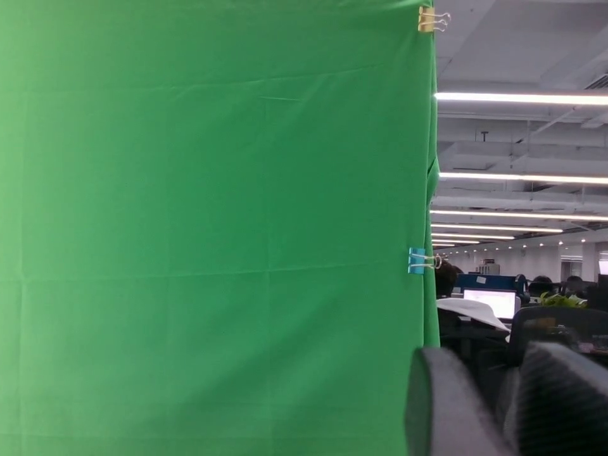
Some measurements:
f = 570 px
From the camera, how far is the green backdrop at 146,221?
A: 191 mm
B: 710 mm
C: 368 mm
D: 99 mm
B
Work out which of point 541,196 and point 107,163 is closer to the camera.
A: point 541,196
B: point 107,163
B
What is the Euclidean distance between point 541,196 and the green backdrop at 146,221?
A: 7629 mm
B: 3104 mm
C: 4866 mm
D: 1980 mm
A
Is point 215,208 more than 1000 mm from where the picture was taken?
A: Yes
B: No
B
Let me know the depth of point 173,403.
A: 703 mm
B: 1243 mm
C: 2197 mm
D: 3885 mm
A
